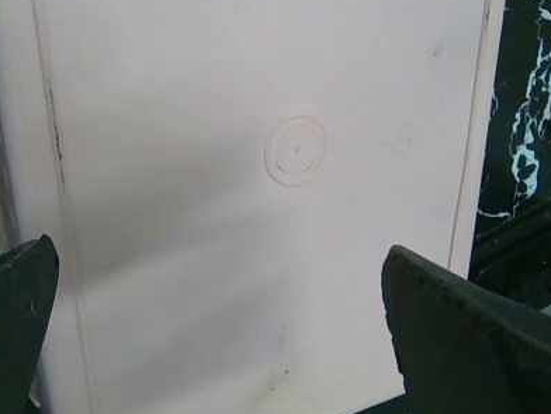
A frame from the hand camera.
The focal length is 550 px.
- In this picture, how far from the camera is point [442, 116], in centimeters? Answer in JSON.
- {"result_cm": 22.4}
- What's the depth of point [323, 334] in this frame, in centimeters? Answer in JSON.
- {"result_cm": 23.0}
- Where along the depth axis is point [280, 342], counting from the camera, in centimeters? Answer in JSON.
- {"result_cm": 22.0}
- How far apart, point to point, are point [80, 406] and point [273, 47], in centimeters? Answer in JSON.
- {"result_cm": 13.8}
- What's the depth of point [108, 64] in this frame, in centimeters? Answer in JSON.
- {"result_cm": 15.2}
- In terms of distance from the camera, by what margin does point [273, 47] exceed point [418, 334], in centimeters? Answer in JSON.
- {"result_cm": 5.5}
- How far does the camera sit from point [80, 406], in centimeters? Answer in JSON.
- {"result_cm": 18.5}
